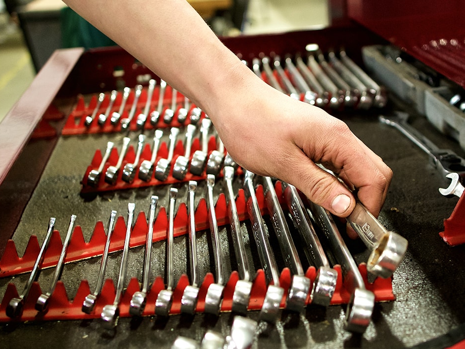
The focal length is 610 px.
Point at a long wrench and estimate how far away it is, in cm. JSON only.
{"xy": [264, 254], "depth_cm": 57.3}
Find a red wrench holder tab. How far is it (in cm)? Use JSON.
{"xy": [107, 298], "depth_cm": 53.1}
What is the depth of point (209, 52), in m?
0.535
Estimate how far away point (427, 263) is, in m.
0.569
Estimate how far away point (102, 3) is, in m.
0.520
